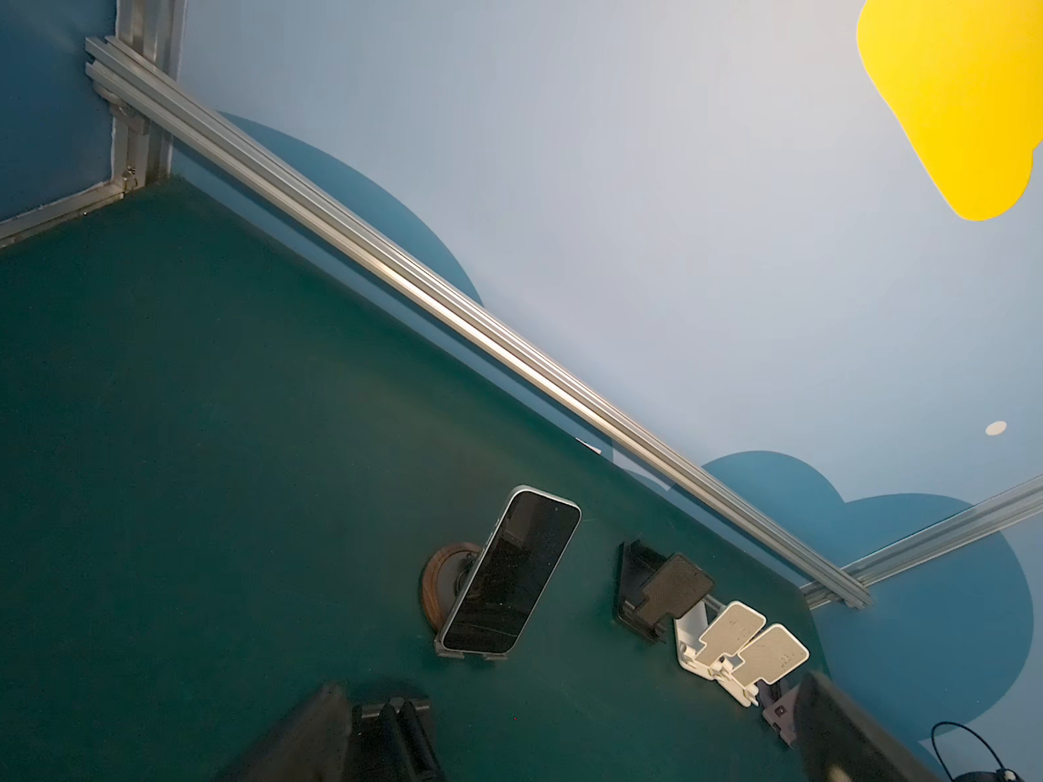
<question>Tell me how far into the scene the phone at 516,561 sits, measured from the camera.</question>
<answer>14.1in</answer>
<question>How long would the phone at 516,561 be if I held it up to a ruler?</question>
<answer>5.6in</answer>
